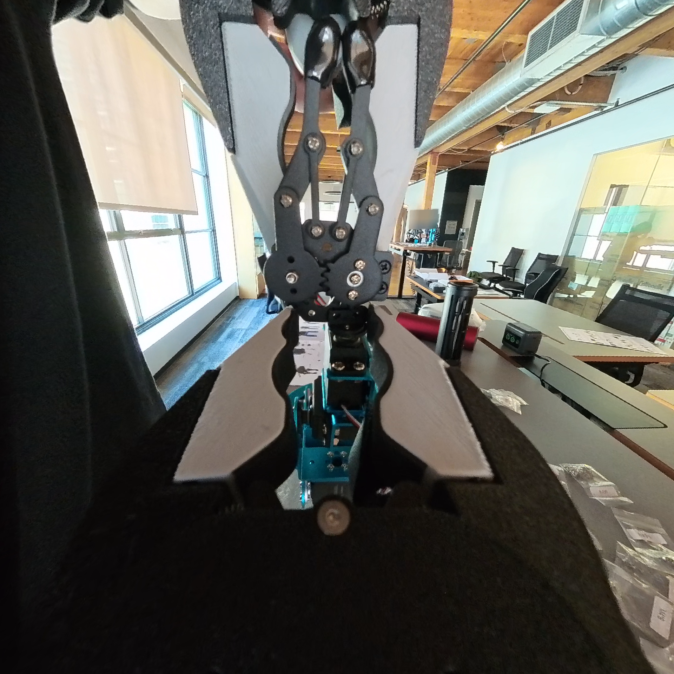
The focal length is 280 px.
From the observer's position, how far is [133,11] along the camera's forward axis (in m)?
2.117

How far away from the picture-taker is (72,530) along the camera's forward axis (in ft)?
0.735

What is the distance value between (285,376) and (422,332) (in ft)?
2.203

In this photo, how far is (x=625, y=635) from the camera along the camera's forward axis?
4.2 cm

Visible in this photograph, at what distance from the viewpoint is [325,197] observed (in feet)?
14.677

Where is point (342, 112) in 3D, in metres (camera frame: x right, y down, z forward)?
(0.003, -0.106, 0.133)

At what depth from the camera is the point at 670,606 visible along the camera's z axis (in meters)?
0.229

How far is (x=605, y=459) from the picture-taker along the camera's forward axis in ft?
1.237

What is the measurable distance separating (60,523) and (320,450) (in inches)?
8.49

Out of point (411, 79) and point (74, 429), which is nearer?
point (411, 79)

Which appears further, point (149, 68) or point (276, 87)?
point (149, 68)

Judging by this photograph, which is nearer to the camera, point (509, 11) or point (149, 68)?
point (149, 68)

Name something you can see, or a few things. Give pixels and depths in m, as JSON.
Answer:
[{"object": "desk", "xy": [547, 419], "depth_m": 0.452}, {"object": "teal bracket", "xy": [318, 464], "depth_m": 0.187}, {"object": "black cylinder", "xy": [457, 321], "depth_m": 0.549}, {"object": "red cylinder", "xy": [419, 324], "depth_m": 0.730}]

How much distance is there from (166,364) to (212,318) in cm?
128.0

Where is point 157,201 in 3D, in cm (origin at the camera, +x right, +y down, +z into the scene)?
(-166.3, -125.9, 262.4)

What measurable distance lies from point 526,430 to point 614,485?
0.107 metres

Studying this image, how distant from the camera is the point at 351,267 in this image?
12.7cm

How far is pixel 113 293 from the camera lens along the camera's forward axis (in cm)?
24.0
